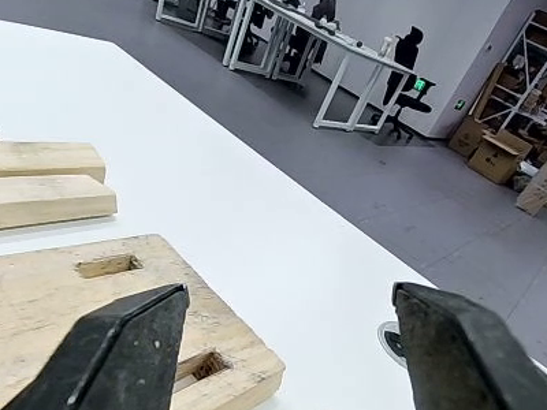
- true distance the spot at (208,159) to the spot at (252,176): 5.5 cm
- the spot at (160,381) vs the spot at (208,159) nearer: the spot at (160,381)
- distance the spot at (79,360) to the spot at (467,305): 6.7 cm
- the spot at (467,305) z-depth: 7.4 cm
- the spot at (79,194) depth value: 31.6 cm
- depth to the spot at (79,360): 6.2 cm
